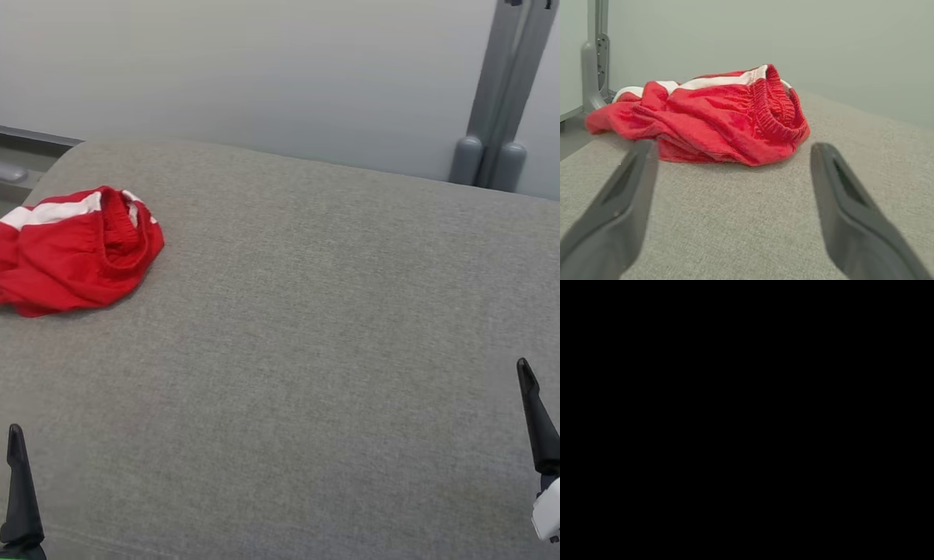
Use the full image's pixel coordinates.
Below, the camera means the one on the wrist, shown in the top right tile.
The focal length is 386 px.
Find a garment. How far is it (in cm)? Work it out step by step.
Position in the image: (711, 116)
Edges: (620, 136), (801, 109)
Size in pixels = √((801 - 620)² + (136 - 109)²) = 183 px
Physical size ≈ 18.7 cm
Distance from the camera = focal length · physical size / size in pixels = 386 · 18.7 / 183 = 39.4 cm
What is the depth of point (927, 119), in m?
0.804
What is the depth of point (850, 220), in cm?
7.9
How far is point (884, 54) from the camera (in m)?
0.791
